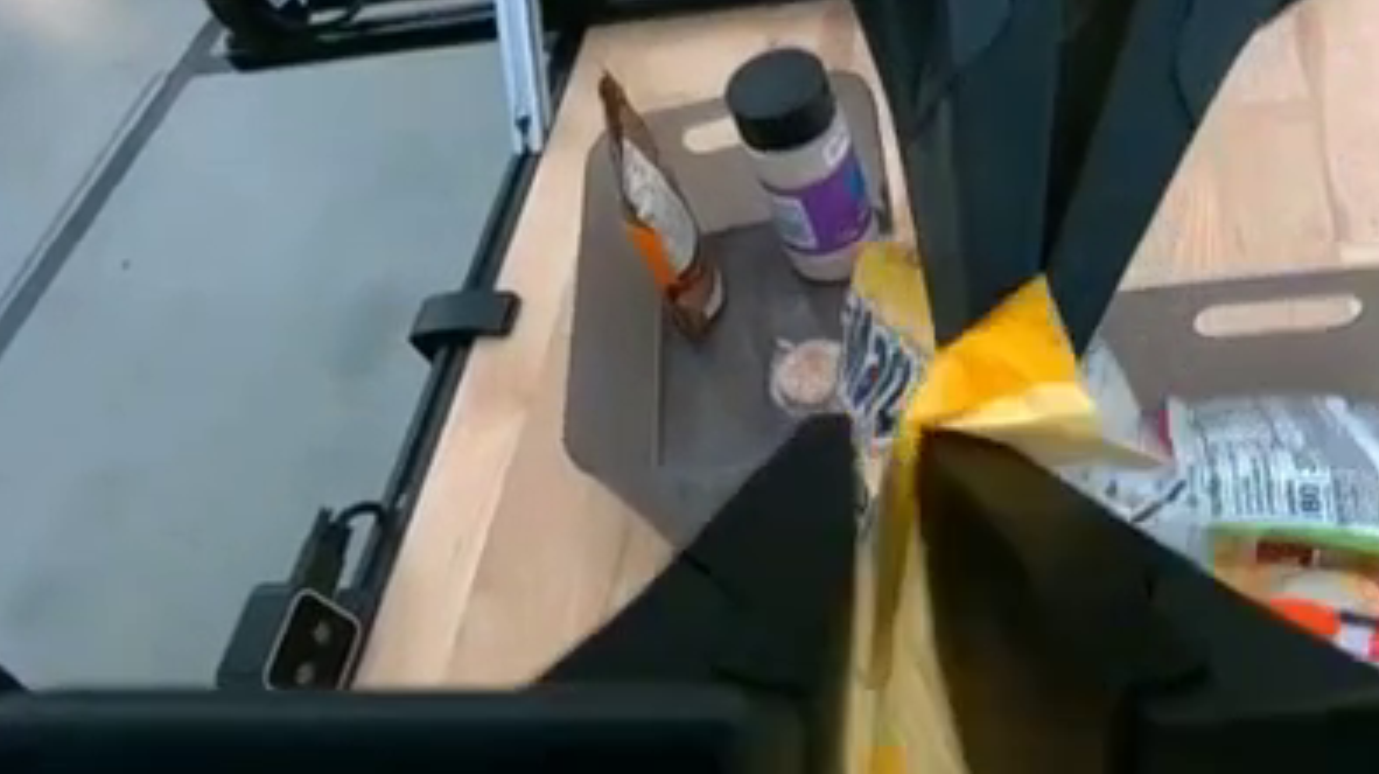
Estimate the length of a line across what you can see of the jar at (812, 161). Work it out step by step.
Real size ≈ 4.3 cm
Opposite edges: (761, 182), (852, 146)
Apparent size = √((852 − 761)² + (182 − 146)²) = 98 px
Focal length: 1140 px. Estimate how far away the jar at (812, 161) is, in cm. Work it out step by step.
Depth = focal length × real size / apparent size = 1140 × 4.3 / 98 = 50.0 cm
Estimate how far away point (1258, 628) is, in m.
0.064
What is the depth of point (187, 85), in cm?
247.9
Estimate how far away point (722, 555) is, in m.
0.074
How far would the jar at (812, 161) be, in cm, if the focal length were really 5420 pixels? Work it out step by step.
Depth = focal length × real size / apparent size = 5420 × 4.3 / 98 = 237.8 cm
